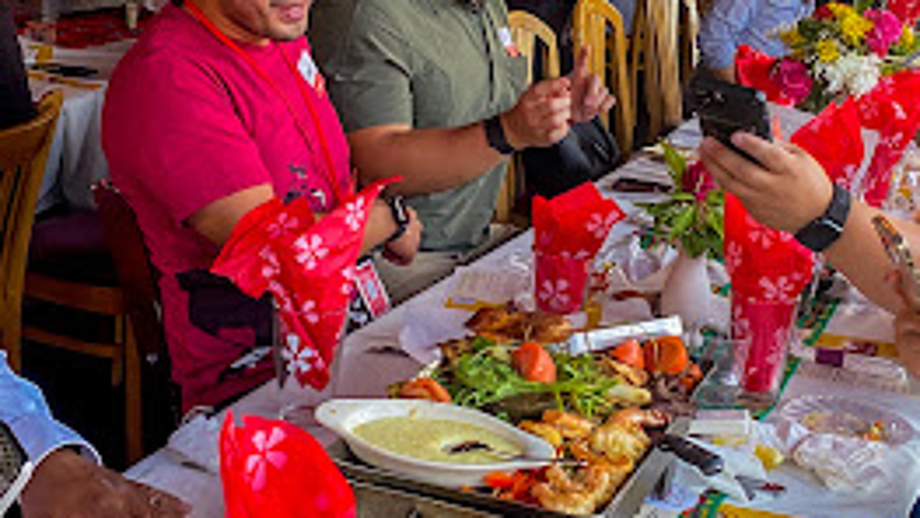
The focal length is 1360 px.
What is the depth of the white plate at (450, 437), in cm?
157.7
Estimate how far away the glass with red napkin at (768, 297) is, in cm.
213.7
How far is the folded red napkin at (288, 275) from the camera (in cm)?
177.6
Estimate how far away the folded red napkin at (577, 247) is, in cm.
233.6
